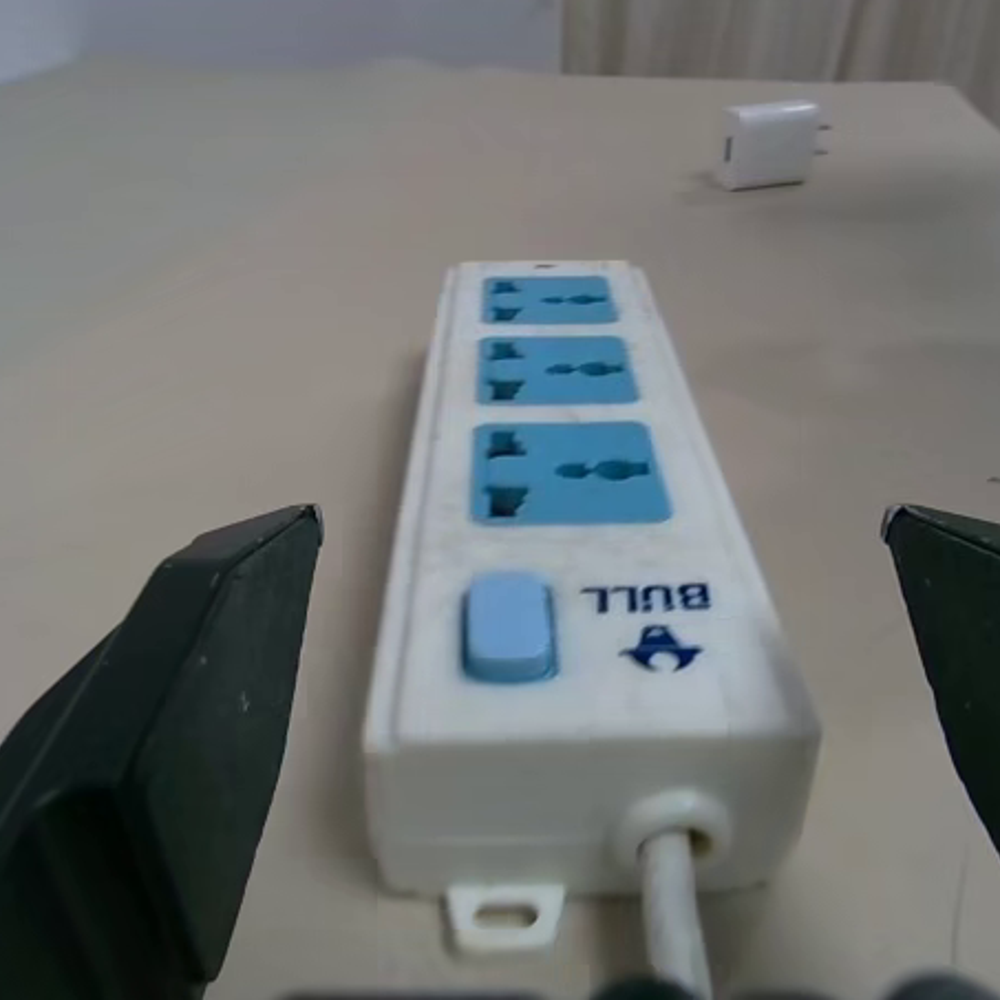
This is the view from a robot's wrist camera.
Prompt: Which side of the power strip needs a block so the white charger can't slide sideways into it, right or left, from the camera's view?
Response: right

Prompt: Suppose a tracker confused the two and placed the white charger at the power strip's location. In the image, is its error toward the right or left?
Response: left

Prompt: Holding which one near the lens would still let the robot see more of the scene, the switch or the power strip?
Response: the switch

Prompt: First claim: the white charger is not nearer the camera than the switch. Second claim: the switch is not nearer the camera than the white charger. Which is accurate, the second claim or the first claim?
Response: the first claim

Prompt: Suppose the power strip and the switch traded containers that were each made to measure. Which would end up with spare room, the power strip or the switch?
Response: the switch

